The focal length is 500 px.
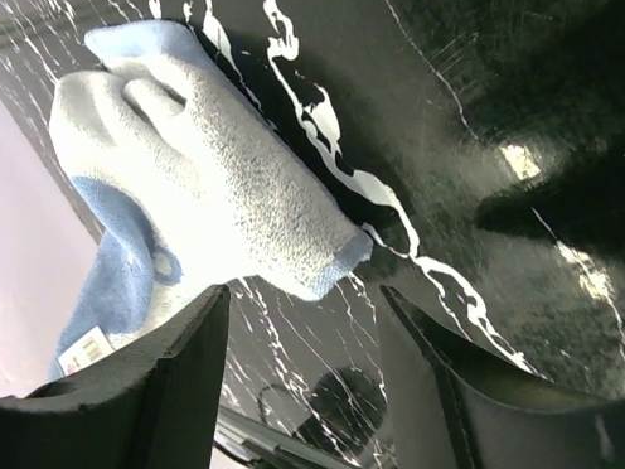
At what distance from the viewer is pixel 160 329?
0.107 metres

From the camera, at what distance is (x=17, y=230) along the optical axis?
77.8cm

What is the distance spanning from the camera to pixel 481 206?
136 millimetres

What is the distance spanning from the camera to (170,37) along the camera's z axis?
0.206 meters

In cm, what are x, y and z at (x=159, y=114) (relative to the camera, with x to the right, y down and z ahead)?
(-6.5, -5.1, 20.8)

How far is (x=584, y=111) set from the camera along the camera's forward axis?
0.101 metres

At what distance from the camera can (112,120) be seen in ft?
0.802

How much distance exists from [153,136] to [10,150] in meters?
0.698

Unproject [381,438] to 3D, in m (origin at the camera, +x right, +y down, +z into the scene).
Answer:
(0.040, 0.119, 0.288)

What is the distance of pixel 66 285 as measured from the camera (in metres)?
0.795

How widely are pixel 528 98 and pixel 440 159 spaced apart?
3.3 centimetres

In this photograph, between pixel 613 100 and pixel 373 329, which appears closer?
pixel 613 100

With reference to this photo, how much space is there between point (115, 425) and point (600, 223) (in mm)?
106

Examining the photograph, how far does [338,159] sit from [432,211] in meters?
0.041

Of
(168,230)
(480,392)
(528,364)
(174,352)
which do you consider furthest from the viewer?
(168,230)

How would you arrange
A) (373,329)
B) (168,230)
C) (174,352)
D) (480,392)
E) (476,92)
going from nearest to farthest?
(480,392) < (174,352) < (476,92) < (373,329) < (168,230)

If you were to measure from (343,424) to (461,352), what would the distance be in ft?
0.837

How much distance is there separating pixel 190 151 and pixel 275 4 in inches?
2.32

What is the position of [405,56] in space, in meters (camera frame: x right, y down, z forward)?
(0.024, -0.047, 0.128)

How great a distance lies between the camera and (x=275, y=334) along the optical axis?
335 mm

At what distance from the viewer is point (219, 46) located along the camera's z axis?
0.194 m

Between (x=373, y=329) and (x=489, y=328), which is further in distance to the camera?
(x=373, y=329)

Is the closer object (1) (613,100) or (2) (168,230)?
(1) (613,100)
